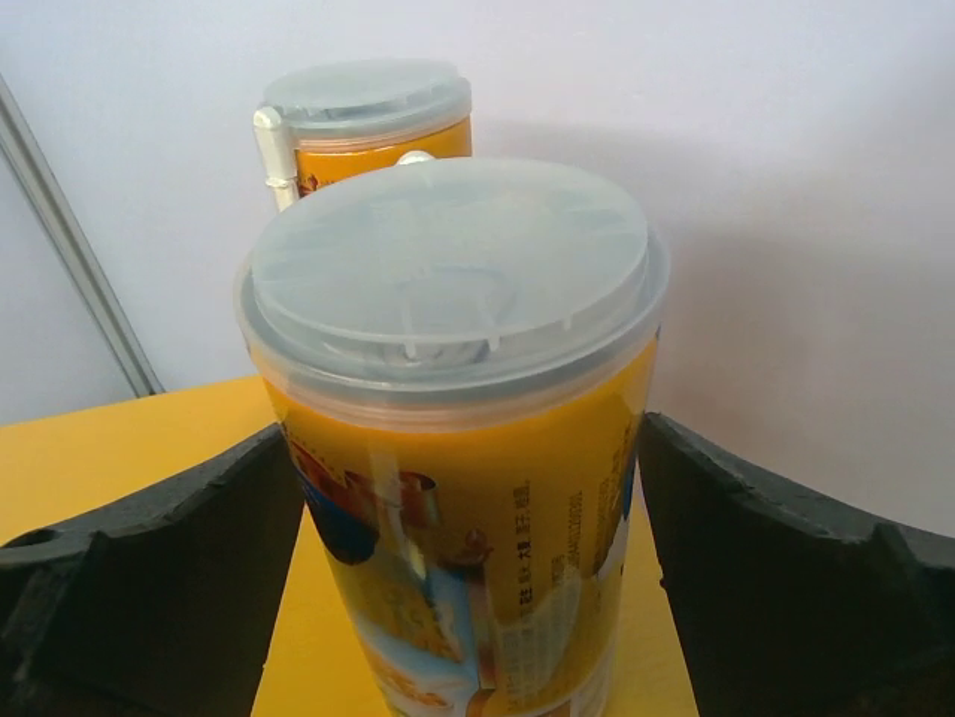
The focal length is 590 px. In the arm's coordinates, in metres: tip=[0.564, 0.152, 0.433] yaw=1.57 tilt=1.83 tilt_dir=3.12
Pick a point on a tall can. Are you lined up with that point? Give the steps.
Tall can: at (449, 317)
Spot straight below the gripper: (474, 424)
Error right in the picture ≈ 0.002 m
Error up in the picture ≈ -0.050 m (measured parallel to the ground, though from here the point appears above the landing spot)
Picture right, in the arm's axes = (cos(yaw), sin(yaw)) = (cos(1.57), sin(1.57)) = (0.001, 1.000)
Picture up, in the arm's axes = (-sin(yaw), cos(yaw)) = (-1.000, 0.001)
Move = error right · picture right + error up · picture up = 0.002 · (0.001, 1.000) + (-0.050) · (-1.000, 0.001) = (0.050, 0.002) m
New position = tip + move = (0.564, 0.152) + (0.050, 0.002) = (0.614, 0.154) m
Length of the move = √(0.050² + 0.002²) = 0.050 m
Lined up (within 0.02 m)? 0.050 ≥ 0.02, so no
